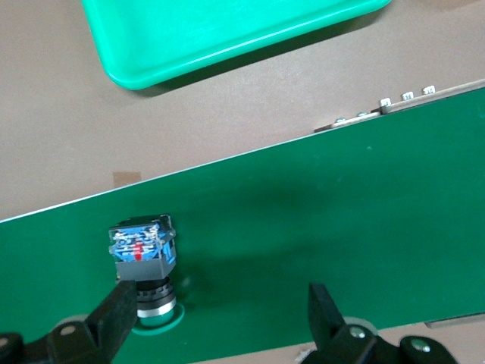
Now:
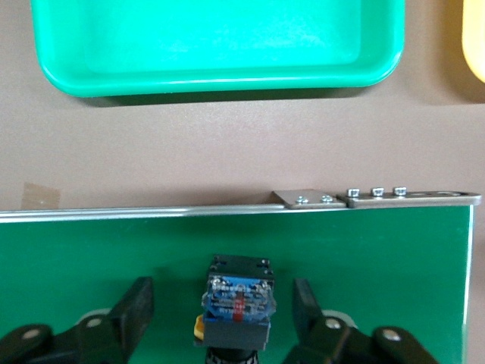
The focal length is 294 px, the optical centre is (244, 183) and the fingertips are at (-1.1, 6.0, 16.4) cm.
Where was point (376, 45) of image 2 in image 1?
out of view
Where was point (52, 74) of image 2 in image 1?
[115, 76]
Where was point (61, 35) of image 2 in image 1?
[114, 44]
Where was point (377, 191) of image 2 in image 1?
[407, 96]
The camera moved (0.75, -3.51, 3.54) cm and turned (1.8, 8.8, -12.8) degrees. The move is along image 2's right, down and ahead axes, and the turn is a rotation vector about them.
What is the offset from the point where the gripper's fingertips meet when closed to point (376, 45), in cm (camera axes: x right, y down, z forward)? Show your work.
Match in image 1: out of view, so can't triangulate
Estimated depth ~ 21.1 cm
Right of the camera ~ 9.6 cm
Down from the camera ~ -10.0 cm
From the fingertips = (right, down, depth) - fingertips = (9.6, -10.0, 21.1) - (-1.1, 6.0, 16.4) = (10.7, -16.0, 4.7) cm
Between the fingers? no
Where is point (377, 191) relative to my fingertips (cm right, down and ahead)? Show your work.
Match in image 1: (407, 96)
Lens distortion: small
With the camera's turn undone = (407, 96) rotated by (-1.8, -8.8, 12.8) degrees = (364, 142)
Shift in y = 142 - 191 = -49 px
Pixels from centre = 142 - 183 = -41 px
Depth = (focal length * move down - pixels from centre * move ahead) / shift = (294 * (-3.51) - (-41) * 3.54) / (-49) = (-1031.94 - (-145.14)) / (-49) = -886.8 / (-49) = 18.1 cm
Right of the camera = (x - centre x) * depth / focal length = (377 - 244) * 18.1 / 294 = 8.2 cm
Down from the camera = (y - centre y) * depth / focal length = (191 - 183) * 18.1 / 294 = 0.5 cm
From the fingertips = (right, down, depth) - fingertips = (8.2, 0.5, 18.1) - (-1.1, 6.0, 16.4) = (9.3, -5.5, 1.7) cm
Between the fingers? no
